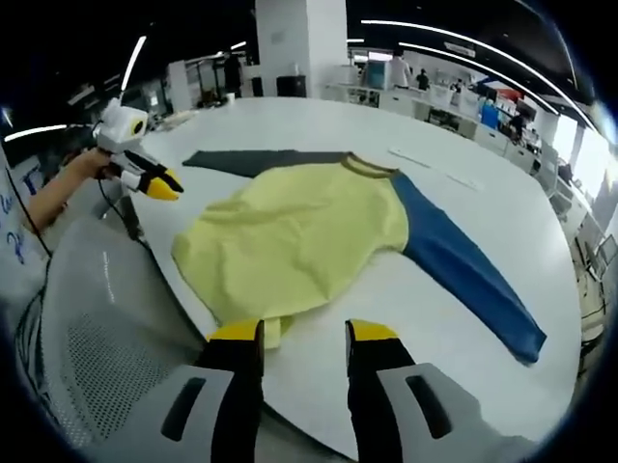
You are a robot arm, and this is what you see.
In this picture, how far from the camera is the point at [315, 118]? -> Approximately 74.1 cm.
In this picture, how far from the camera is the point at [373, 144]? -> Approximately 53.5 cm.
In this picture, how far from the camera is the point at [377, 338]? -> Approximately 8.3 cm.
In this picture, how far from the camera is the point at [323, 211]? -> Approximately 31.7 cm.
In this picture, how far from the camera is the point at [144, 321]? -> Approximately 19.6 cm.
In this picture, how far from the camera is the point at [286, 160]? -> Approximately 45.8 cm.
